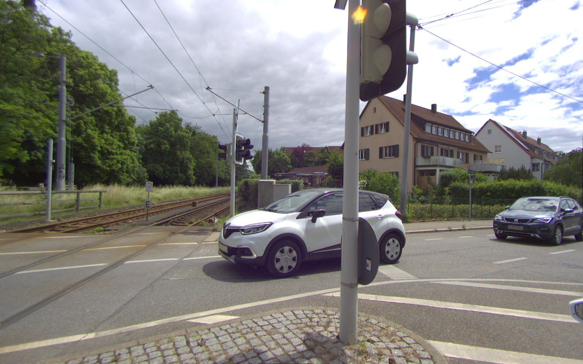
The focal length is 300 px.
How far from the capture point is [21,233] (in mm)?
7040

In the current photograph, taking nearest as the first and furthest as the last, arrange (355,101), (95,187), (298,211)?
1. (355,101)
2. (298,211)
3. (95,187)

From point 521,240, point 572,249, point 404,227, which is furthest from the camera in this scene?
point 521,240

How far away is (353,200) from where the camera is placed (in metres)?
2.70

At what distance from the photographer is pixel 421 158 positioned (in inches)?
1225

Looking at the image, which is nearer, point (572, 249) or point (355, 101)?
point (355, 101)

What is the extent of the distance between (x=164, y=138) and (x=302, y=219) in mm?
69134

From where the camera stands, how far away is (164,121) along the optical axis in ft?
230

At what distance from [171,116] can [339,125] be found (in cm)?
7587

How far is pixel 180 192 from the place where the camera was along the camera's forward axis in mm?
33212

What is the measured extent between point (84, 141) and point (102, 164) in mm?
2981

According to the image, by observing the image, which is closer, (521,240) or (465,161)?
(521,240)

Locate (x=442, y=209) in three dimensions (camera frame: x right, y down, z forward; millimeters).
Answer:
(8728, 1446, 17489)

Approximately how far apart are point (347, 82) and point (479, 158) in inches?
1640

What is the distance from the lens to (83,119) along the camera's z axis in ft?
98.6

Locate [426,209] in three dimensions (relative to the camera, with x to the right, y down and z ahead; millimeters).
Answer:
(7547, 1382, 16960)

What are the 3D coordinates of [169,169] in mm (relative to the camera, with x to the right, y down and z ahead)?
(-28441, -3310, 68654)

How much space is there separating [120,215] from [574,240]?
17189 millimetres

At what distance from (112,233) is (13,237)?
6.14 feet

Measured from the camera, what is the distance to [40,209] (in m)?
12.6

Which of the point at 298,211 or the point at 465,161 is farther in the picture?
the point at 465,161

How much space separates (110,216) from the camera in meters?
12.0

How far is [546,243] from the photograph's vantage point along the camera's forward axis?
30.1 feet
